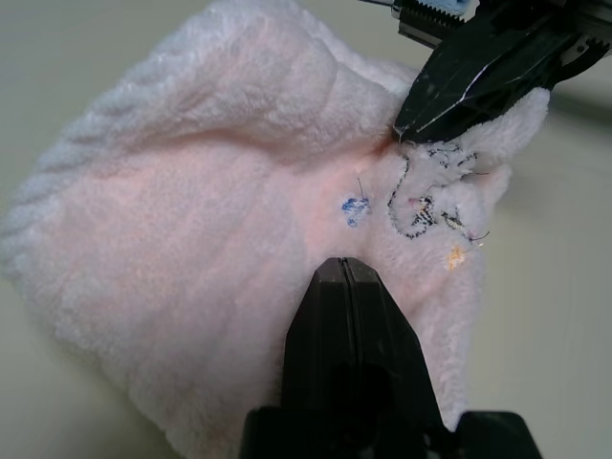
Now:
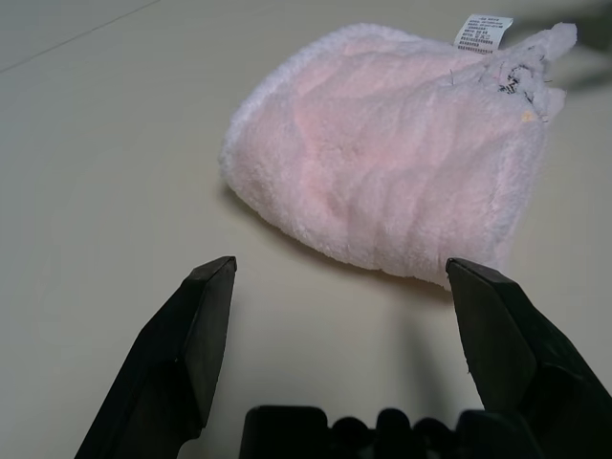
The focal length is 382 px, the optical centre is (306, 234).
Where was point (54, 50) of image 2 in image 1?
out of view
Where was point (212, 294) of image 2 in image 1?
on the gripper
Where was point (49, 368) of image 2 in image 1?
out of view
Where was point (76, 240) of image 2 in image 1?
out of view
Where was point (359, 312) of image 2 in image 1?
out of view
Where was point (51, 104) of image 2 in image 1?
out of view
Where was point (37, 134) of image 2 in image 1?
out of view
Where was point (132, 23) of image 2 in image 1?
out of view
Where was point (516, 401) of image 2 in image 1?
on the gripper
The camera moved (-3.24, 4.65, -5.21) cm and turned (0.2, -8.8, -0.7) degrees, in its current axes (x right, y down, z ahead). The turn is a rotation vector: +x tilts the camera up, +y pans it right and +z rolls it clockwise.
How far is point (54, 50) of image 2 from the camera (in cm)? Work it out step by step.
Match in image 1: out of view, so can't triangulate
Depth by eye ~ 31.5 cm
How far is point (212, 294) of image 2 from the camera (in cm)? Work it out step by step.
Match in image 1: it moves with the camera, so can't triangulate
Depth by eye ~ 10.1 cm
